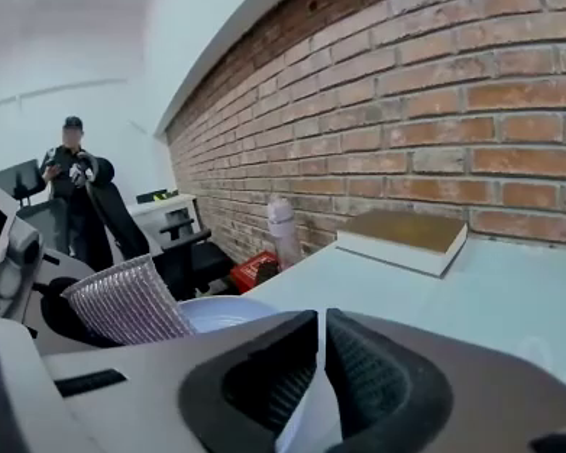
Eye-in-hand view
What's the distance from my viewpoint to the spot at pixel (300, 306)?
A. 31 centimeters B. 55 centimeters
A
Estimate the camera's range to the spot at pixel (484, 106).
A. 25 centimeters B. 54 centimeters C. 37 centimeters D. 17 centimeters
A
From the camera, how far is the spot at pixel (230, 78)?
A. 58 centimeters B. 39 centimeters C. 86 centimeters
C
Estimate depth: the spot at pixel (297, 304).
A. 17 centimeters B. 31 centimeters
B
